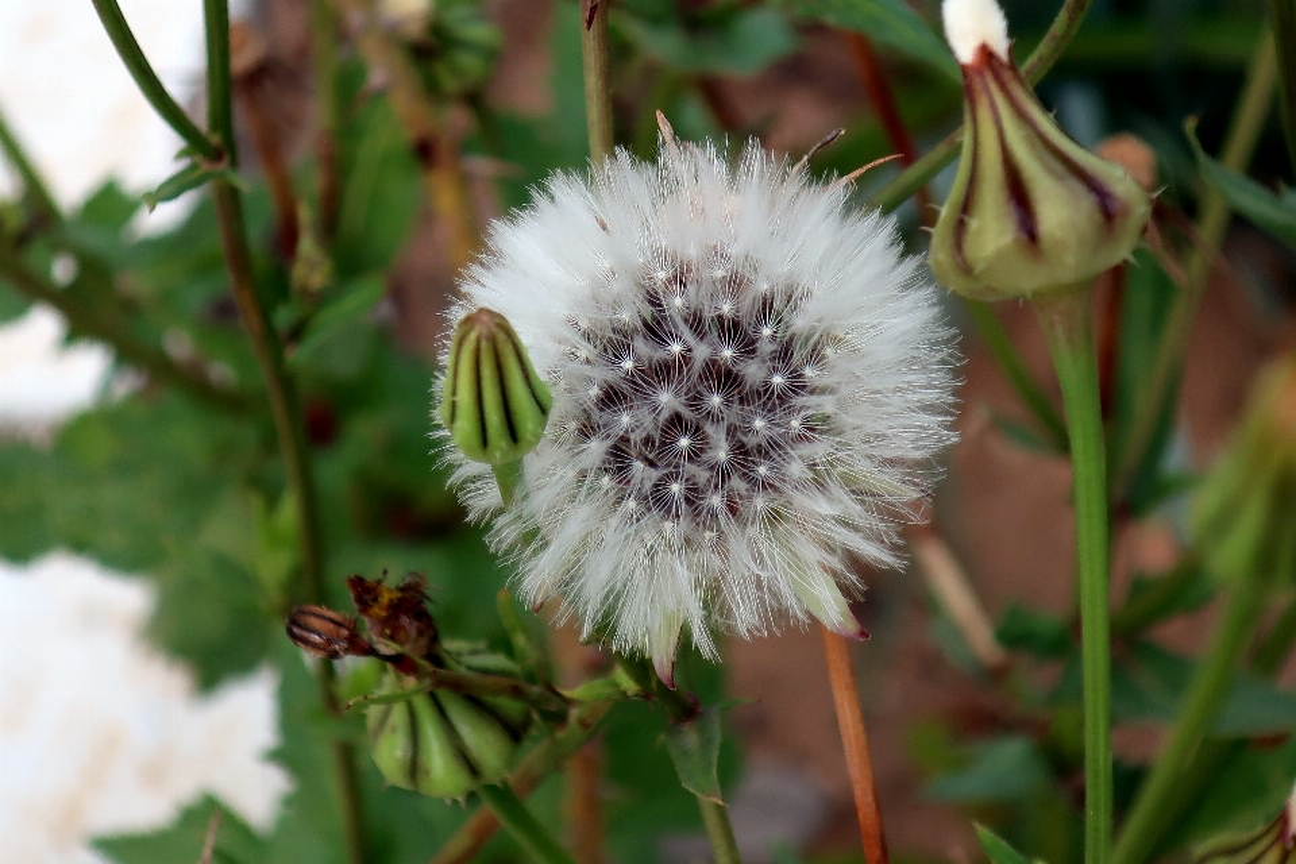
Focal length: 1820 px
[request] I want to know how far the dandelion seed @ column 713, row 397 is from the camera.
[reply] approx. 12.0 centimetres
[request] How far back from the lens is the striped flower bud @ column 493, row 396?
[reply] approx. 10.0 centimetres
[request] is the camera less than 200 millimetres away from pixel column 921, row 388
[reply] yes
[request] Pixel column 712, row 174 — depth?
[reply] approx. 11.8 centimetres
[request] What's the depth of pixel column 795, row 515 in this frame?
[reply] approx. 11.7 centimetres
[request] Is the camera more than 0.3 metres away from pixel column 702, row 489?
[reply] no
